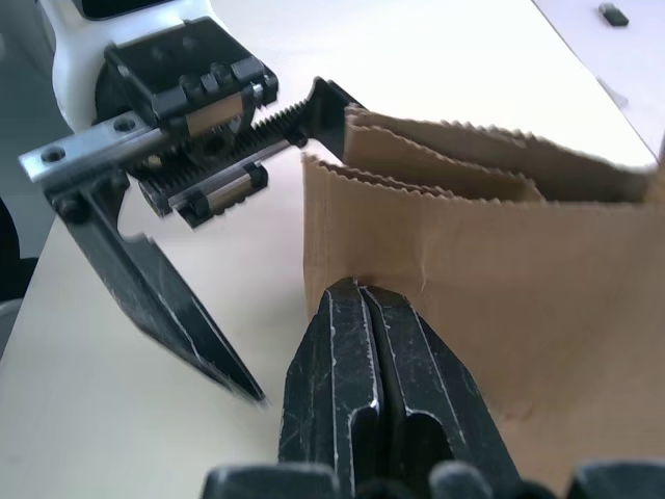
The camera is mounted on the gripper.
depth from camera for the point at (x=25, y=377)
About 6.8 inches
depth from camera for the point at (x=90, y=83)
About 5.2 inches
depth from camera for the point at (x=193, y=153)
About 5.4 inches
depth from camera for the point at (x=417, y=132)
About 3.9 inches
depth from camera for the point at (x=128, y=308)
About 4.2 inches
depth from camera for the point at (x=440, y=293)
About 3.8 inches
